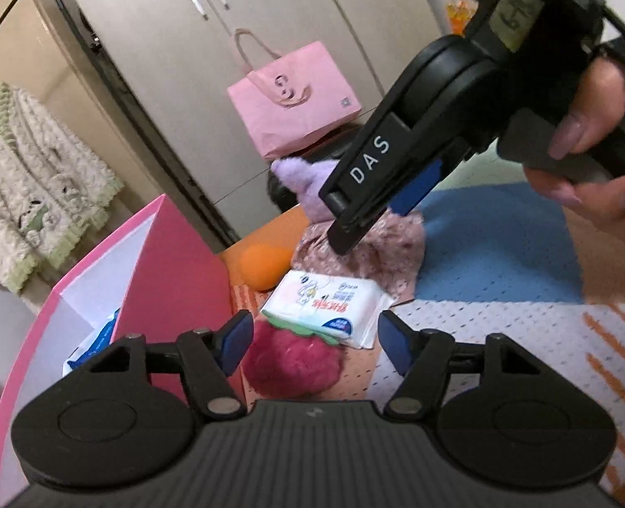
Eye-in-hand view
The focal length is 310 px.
Question: What's the 3D distance the point at [486, 187] to the point at [413, 16]?
Answer: about 97.5 centimetres

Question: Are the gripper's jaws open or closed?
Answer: The jaws are open.

Question: Which of the red strawberry plush seen at [292, 363] and the point at [486, 187] is the camera farther from?
Answer: the point at [486, 187]

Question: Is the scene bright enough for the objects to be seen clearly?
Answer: Yes, it is adequately lit.

Question: Estimate the real-world distance between the red strawberry plush seen at [292, 363] and the point at [339, 301].
Answer: about 5.2 centimetres

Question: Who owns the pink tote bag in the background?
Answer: The photo does not show who owns the pink tote bag.

